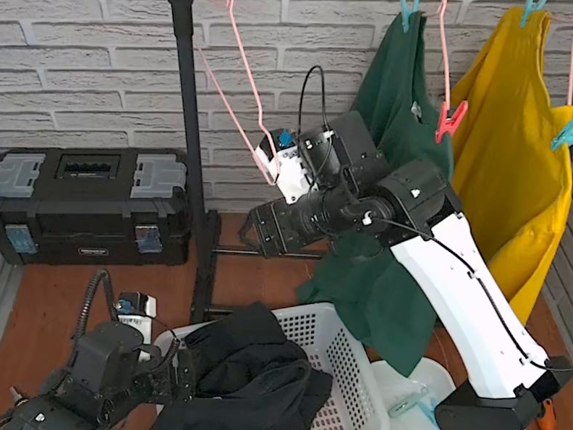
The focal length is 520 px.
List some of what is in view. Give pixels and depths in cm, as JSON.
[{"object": "black t-shirt", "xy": [244, 369], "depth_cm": 88.5}, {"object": "red clothespin green shirt", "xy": [450, 125], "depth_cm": 57.2}, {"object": "white perforated laundry basket", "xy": [350, 413], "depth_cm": 90.3}, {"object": "pink hanger of yellow shirt", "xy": [570, 74], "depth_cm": 60.7}, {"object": "black toolbox", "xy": [90, 206], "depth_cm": 100.7}]
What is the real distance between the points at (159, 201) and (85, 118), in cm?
25.2
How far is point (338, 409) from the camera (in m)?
0.924
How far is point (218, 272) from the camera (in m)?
1.132
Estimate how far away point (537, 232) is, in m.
0.604
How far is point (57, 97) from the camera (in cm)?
104.4
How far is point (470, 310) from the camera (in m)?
0.496
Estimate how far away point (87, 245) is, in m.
1.060
